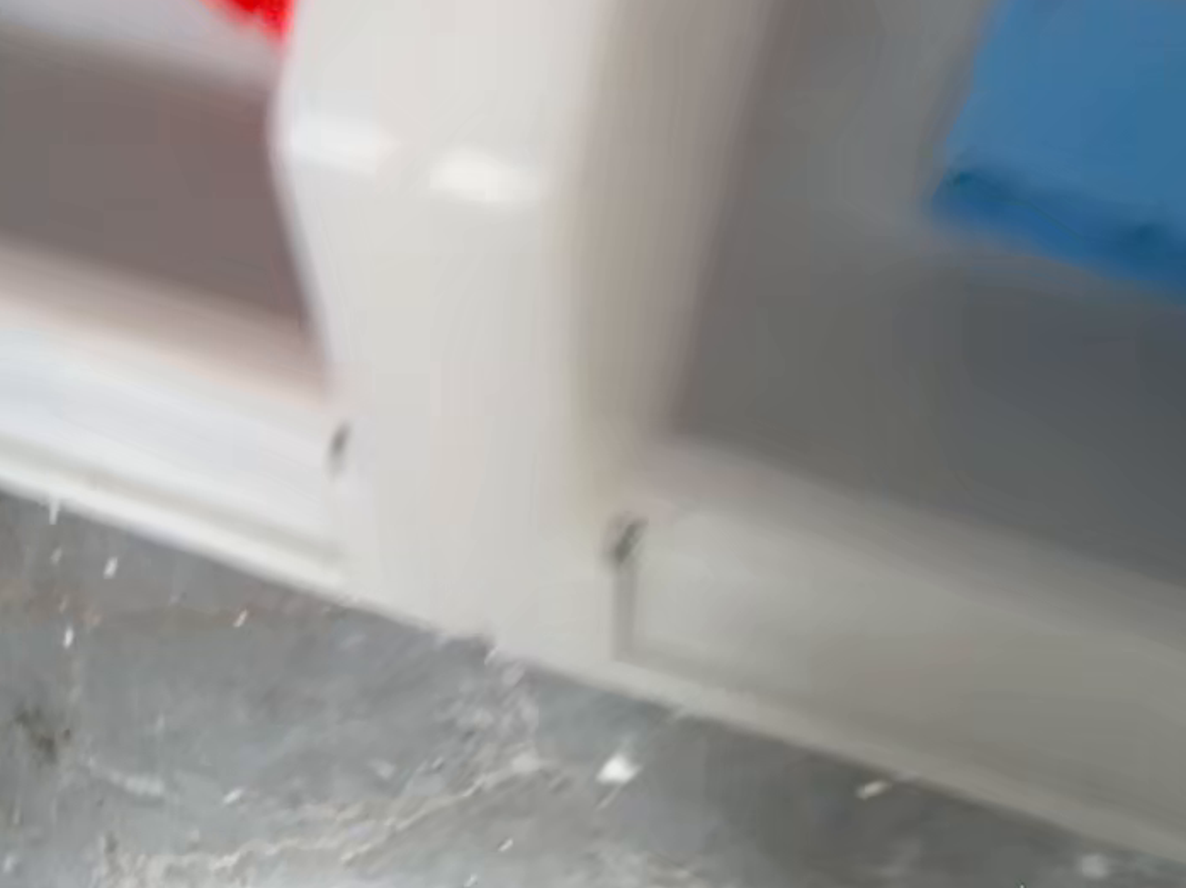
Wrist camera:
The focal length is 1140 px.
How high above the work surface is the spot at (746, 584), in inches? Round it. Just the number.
2
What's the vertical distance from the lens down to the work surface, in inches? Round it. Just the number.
6
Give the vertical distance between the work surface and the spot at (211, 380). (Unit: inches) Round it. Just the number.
2
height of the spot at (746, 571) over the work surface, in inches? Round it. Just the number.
2
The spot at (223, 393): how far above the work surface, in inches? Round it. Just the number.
2
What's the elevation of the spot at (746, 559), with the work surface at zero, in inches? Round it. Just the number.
2
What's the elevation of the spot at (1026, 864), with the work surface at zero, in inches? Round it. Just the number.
0
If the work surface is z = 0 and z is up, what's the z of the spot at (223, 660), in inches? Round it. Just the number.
0
